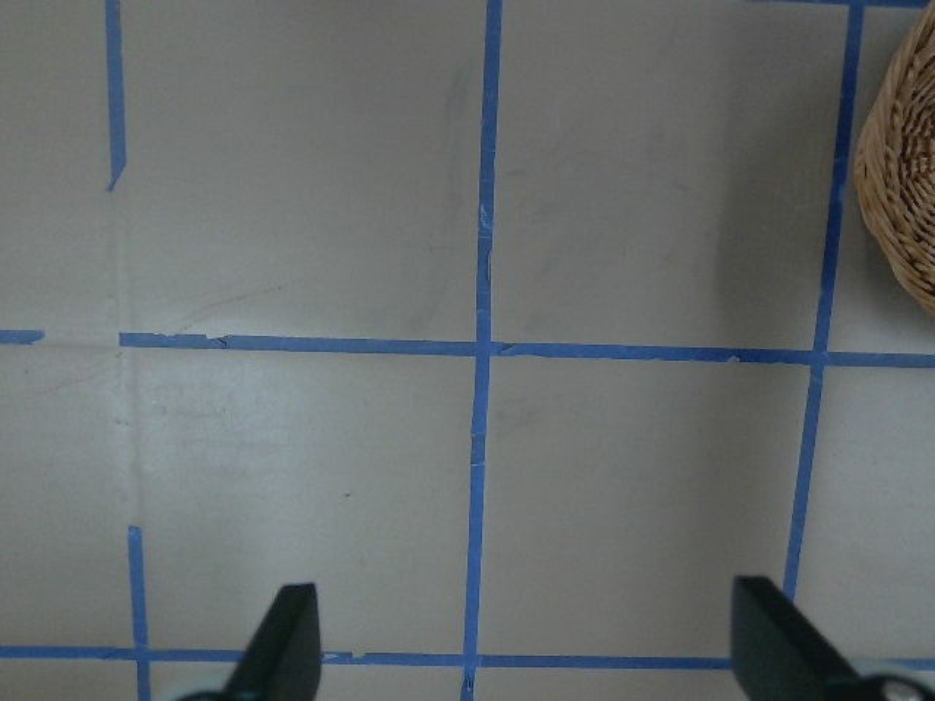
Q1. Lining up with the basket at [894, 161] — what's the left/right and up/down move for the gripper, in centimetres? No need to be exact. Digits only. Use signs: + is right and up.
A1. [22, 14]

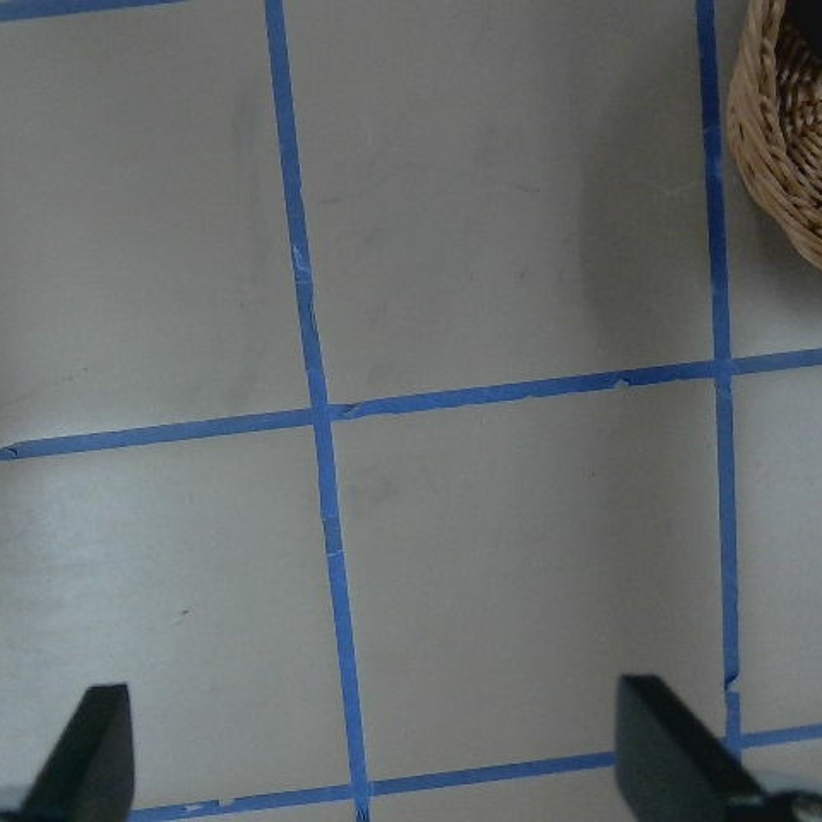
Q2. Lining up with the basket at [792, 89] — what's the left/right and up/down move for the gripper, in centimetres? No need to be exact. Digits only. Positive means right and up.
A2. [25, 20]

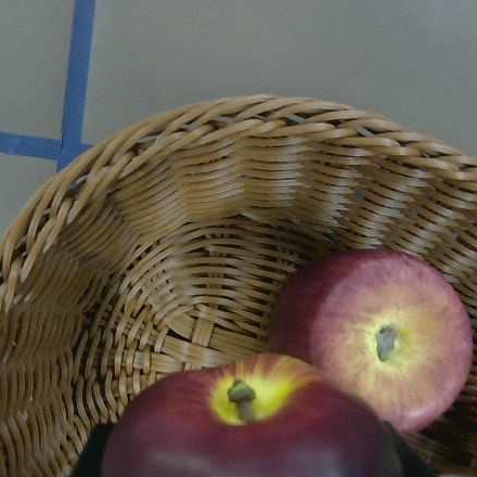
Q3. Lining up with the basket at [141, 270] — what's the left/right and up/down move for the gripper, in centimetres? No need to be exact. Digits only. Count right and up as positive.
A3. [-4, 5]

